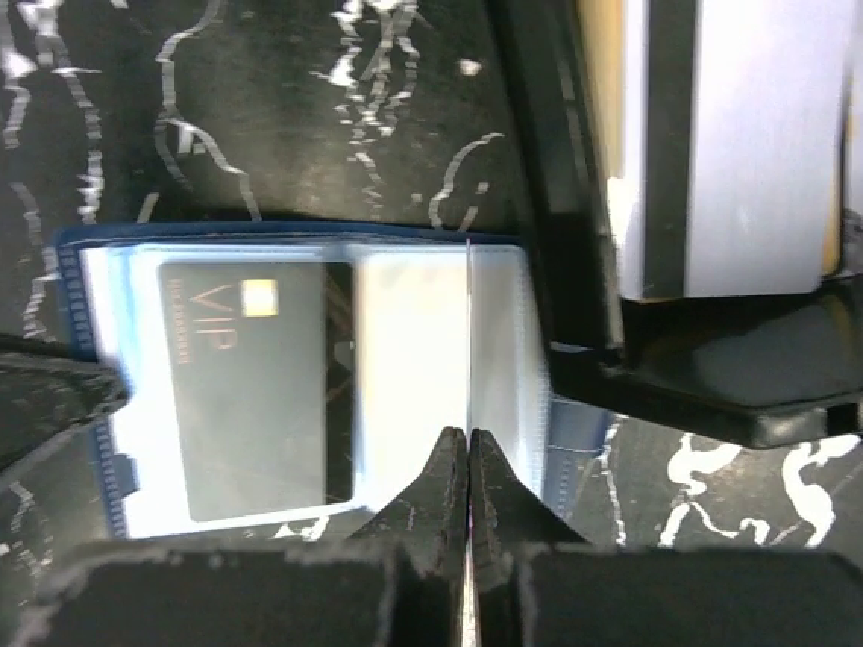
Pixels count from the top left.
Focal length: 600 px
### Horizontally speaking, is the black open-topped tray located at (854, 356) right of the tool tip? Return a boolean.
True

